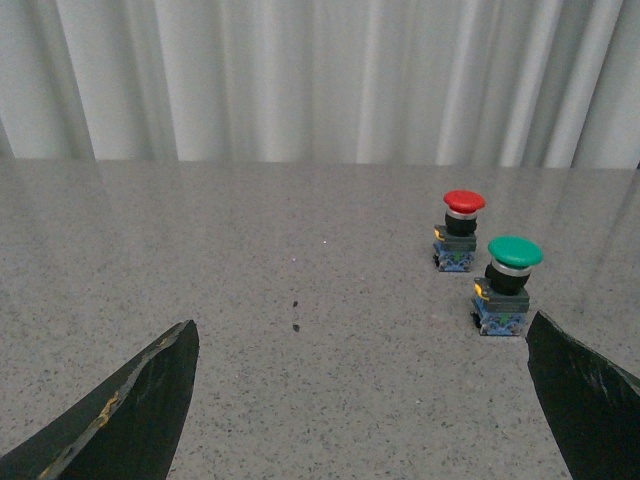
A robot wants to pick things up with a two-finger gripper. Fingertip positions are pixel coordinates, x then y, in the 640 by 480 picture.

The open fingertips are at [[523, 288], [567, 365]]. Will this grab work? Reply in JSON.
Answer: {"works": false, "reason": "finger_hits_object"}

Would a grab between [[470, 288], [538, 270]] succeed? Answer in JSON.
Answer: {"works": true}

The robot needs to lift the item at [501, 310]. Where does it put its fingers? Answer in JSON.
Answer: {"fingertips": [[470, 279], [542, 281]]}

